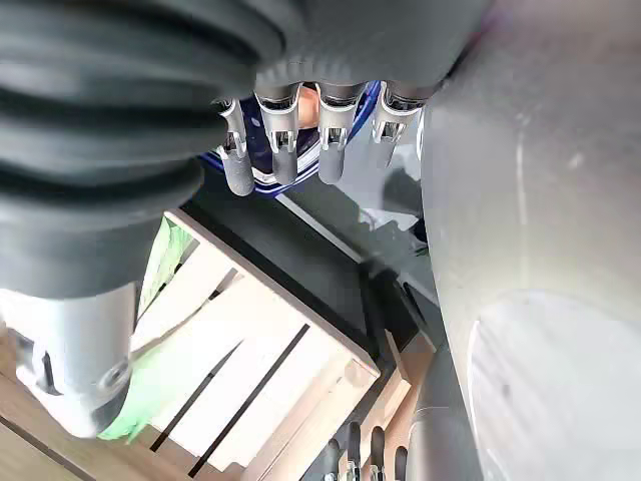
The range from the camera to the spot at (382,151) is 17.9 cm.
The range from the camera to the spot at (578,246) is 6.4 cm.
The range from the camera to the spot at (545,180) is 6.9 cm.
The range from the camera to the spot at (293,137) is 16.5 cm.
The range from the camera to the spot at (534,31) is 6.9 cm.
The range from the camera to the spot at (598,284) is 6.1 cm.
